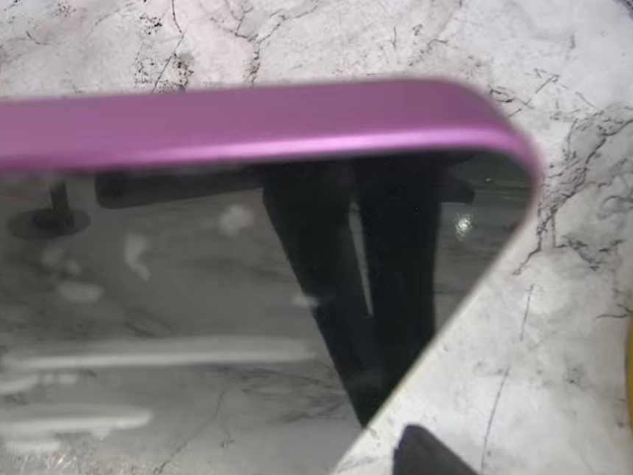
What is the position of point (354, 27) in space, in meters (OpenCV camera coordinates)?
(0.017, -0.097, 0.254)

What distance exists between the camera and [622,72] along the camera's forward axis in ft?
0.978

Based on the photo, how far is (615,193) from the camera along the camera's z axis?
0.922 feet

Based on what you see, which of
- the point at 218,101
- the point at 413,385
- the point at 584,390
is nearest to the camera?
the point at 218,101

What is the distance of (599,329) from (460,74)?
11.7 cm

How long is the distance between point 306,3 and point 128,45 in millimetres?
92

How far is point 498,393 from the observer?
24.2 centimetres

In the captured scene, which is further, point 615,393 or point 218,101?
point 615,393

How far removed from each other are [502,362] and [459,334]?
1.9 centimetres

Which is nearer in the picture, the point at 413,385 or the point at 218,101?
the point at 218,101

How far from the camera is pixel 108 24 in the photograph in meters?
0.210

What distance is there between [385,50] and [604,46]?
0.113 meters

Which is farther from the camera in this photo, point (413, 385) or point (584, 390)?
point (584, 390)

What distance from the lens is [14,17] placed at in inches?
7.63

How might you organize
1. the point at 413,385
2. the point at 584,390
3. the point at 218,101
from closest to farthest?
the point at 218,101, the point at 413,385, the point at 584,390

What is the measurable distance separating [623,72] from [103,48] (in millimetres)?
254

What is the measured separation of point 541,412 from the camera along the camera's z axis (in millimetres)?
246

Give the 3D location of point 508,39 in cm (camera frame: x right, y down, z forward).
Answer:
(9.0, -9.3, 28.1)

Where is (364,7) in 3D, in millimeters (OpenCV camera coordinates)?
(22, -107, 258)

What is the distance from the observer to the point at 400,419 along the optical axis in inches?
8.86

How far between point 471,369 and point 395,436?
42 mm

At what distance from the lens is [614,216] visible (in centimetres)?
27.8

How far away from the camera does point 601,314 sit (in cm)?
26.5
